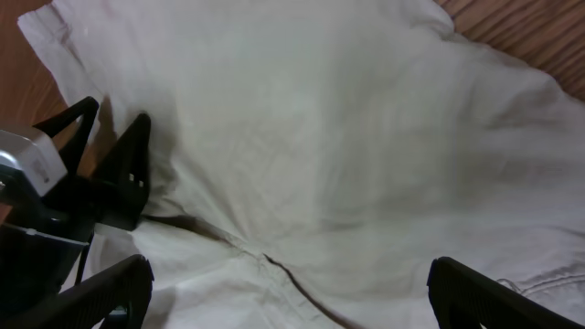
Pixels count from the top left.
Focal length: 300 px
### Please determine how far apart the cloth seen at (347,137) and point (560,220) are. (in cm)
15.0 cm.

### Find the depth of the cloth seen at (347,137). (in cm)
22.8 cm.

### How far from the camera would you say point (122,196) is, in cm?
23.9 cm.

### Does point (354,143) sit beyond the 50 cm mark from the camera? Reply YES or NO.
NO.

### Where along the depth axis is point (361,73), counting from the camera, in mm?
213 mm.

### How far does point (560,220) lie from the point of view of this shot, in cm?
19.4 cm.

